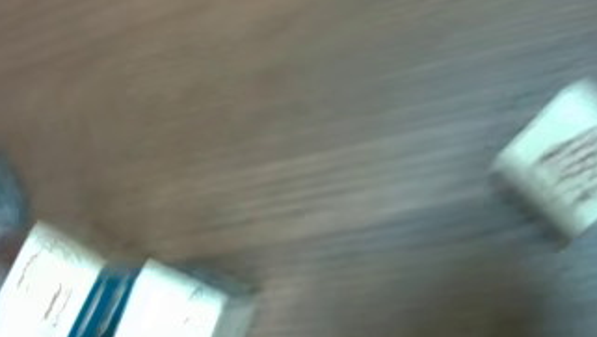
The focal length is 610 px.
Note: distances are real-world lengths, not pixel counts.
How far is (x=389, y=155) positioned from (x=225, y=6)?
8.6 cm

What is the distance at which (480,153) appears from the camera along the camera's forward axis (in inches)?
7.49

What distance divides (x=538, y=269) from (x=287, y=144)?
94 mm

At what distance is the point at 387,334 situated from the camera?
7.50 inches

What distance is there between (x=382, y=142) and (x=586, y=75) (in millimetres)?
69

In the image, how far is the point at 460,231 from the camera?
0.618ft

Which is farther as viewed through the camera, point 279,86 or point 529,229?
point 279,86

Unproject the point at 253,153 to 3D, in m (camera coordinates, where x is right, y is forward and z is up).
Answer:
(-0.015, 0.217, 0.005)

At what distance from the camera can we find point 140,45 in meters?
0.242

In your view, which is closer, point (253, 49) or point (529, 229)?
point (529, 229)

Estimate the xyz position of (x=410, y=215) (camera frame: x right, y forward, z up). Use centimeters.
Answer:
(3.7, 19.5, -1.5)

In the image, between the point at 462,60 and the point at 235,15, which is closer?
the point at 462,60

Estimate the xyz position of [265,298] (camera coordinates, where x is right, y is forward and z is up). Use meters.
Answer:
(-0.011, 0.207, -0.044)

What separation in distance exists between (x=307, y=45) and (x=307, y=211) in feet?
0.195

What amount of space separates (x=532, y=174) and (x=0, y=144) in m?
0.208

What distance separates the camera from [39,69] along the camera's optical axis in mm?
256

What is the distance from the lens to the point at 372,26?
211 millimetres

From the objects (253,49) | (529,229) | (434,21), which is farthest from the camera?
(253,49)

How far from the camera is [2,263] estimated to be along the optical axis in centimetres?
23.5

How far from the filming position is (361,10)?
0.213 meters

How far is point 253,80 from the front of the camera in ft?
0.730

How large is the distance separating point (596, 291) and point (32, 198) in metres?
0.207

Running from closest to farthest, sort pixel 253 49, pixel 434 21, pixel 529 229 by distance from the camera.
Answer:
1. pixel 529 229
2. pixel 434 21
3. pixel 253 49
